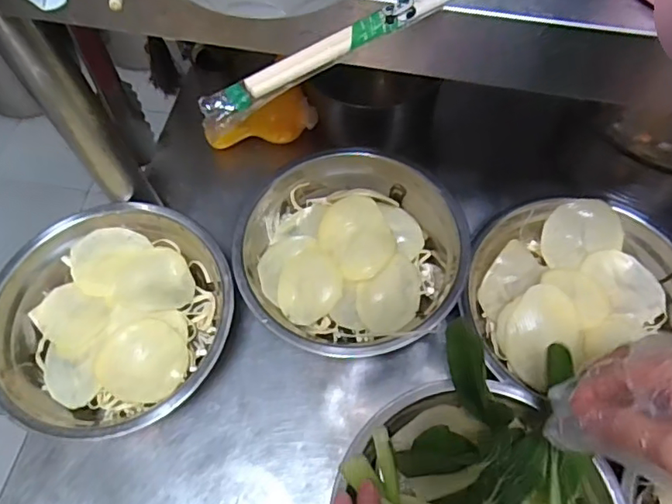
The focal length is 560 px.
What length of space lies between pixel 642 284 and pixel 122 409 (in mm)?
437

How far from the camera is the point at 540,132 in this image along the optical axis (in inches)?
23.30

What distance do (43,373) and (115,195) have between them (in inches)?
6.25

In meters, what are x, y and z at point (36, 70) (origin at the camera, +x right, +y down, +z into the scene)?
(-0.190, -0.116, 0.359)

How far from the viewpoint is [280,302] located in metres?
0.46

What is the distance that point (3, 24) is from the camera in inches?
12.69

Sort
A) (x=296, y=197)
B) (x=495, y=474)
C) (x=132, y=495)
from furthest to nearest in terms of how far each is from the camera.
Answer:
1. (x=296, y=197)
2. (x=132, y=495)
3. (x=495, y=474)

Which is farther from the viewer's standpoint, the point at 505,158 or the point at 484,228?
the point at 505,158

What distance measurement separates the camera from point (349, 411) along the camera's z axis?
1.495ft

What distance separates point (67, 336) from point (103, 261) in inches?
2.67

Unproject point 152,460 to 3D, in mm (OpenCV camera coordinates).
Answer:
(-145, 165, 444)

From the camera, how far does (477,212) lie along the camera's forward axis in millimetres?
542

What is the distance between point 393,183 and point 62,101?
0.908 ft

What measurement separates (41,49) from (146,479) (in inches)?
12.51

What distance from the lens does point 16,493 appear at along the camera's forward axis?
442mm

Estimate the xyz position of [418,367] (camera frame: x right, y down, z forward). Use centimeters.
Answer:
(7.1, 9.9, 47.5)

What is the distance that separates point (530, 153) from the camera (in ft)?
1.91

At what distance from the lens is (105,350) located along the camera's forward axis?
17.47 inches

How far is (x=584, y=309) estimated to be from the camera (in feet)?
1.45

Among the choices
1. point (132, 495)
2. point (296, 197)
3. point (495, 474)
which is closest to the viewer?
point (495, 474)

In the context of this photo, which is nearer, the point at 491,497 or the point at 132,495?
the point at 491,497

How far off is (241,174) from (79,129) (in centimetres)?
19.9

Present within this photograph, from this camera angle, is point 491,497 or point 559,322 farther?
point 559,322
